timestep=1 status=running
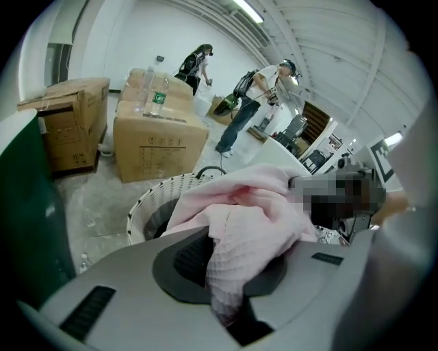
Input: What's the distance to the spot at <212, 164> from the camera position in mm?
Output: Close to 1194 millimetres.
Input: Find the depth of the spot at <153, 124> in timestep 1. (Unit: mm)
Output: Approximately 415 millimetres.
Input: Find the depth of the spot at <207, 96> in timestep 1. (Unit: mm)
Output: Maybe 2457 millimetres.
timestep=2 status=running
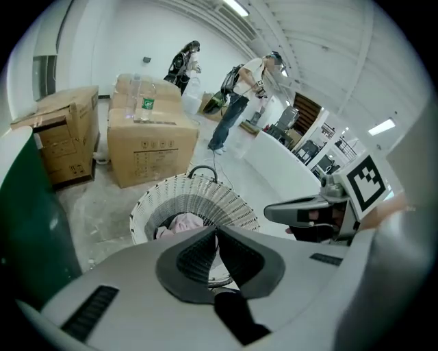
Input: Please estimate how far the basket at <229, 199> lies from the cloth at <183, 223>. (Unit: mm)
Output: About 274 millimetres apart.
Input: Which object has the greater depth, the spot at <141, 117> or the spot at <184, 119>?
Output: The spot at <184, 119> is farther.
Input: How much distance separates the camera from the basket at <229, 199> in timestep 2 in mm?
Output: The camera is 464 millimetres from the basket at <229, 199> in timestep 2.
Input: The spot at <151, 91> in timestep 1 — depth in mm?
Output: Roughly 371 millimetres from the viewpoint.
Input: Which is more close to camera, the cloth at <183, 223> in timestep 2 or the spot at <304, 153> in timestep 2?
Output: The cloth at <183, 223> in timestep 2 is the nearer one.
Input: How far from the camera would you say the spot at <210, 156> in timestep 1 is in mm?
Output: The camera is 1286 millimetres from the spot at <210, 156> in timestep 1.
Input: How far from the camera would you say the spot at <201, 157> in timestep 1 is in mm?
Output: Around 1168 millimetres.
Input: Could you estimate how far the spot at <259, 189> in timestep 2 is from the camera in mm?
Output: It's 1330 millimetres away.
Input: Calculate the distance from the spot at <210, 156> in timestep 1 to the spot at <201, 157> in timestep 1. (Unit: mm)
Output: Estimated: 154 millimetres.
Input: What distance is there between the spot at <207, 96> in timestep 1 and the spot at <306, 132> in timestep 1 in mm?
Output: Around 4020 millimetres.
